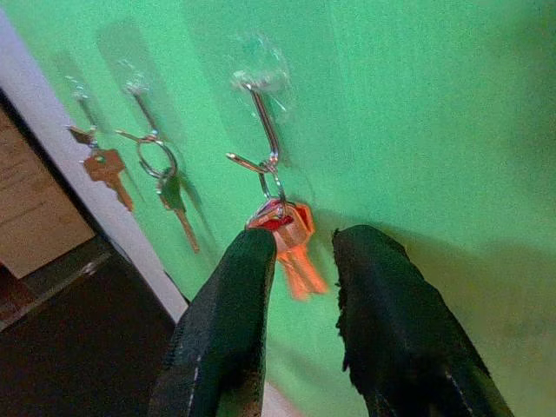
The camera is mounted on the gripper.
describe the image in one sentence A dark two-fingered gripper is reaching toward one of several sets of keys hanging from metal hooks on a flat upright surface.
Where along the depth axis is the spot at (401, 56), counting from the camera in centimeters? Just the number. 6.5
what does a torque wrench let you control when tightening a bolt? How much torque is applied
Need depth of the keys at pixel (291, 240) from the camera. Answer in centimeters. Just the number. 12.1
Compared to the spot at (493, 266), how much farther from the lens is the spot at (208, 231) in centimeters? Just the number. 12.5
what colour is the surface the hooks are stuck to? Green
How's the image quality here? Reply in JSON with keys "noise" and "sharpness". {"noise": "grainy", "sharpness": "somewhat soft"}
